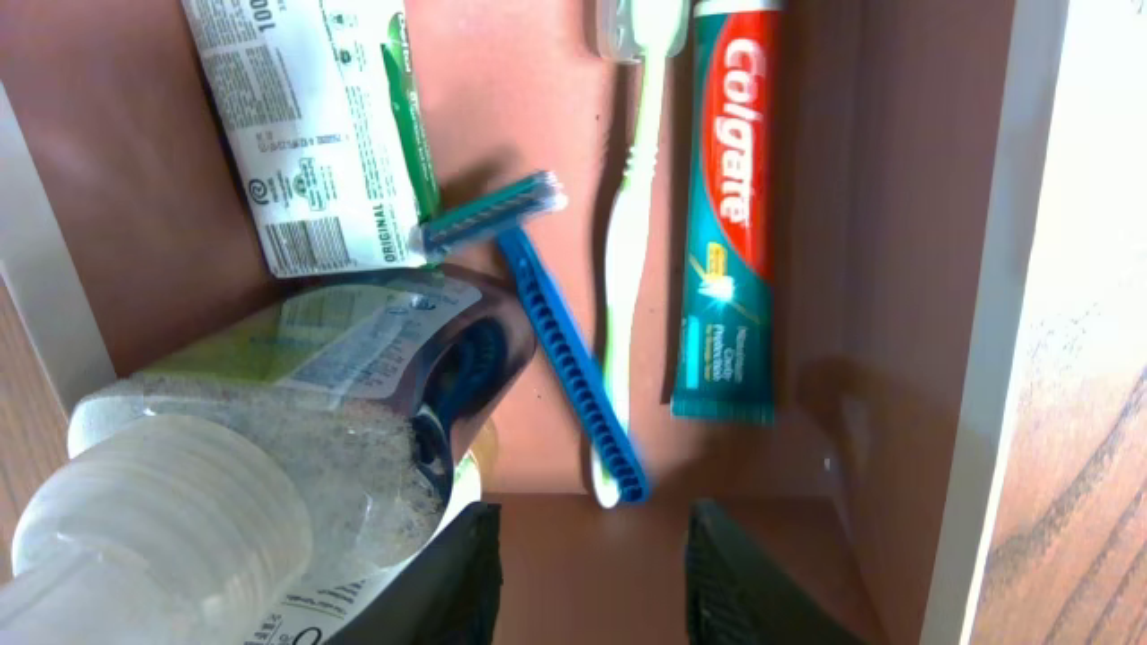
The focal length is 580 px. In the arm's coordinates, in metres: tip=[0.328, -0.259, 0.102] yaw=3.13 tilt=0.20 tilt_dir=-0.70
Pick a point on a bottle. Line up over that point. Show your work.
Bottle: pixel (244, 498)
Going straight down, the gripper lands at: (623, 327)
Offset right in the image ≈ -0.053 m
Offset up in the image ≈ 0.004 m
Image right, in the arm's axes = (cos(yaw), sin(yaw)) = (cos(3.13), sin(3.13)) = (-1.000, 0.012)
Image up, in the arm's axes = (-sin(yaw), cos(yaw)) = (-0.012, -1.000)
Move = offset right × image right + offset up × image up = -0.053 × (-1.000, 0.012) + 0.004 × (-0.012, -1.000) = (0.053, -0.005) m
Target = tip + move = (0.328, -0.259) + (0.053, -0.005) = (0.381, -0.264) m
Length of the move = √(0.053² + (-0.005)²) = 0.053 m
Already lined up (within 0.02 m)? 0.053 ≥ 0.02, so no
